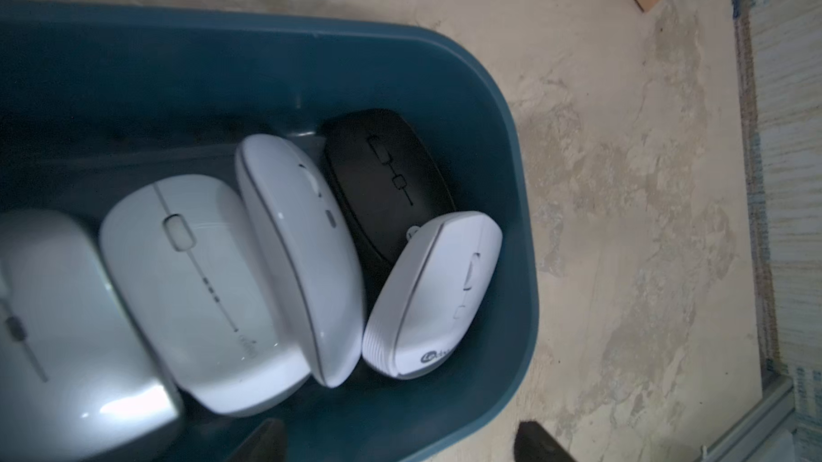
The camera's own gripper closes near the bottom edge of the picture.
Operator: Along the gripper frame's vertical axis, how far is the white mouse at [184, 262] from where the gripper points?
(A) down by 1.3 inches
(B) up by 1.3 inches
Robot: B
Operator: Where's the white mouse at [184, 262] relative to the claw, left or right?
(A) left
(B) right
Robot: A
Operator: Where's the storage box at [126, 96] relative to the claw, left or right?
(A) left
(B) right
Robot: A
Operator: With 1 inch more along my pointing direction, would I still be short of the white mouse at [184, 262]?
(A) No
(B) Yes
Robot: B
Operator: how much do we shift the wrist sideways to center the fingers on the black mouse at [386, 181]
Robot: left by 0.4 inches
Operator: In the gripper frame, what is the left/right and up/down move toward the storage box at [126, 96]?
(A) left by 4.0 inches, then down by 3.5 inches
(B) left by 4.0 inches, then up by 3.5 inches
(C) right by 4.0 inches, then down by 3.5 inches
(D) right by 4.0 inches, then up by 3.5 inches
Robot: B
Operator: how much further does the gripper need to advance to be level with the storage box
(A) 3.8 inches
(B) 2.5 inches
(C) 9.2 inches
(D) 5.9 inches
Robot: B
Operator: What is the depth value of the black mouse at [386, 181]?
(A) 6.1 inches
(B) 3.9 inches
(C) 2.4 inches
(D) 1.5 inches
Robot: A
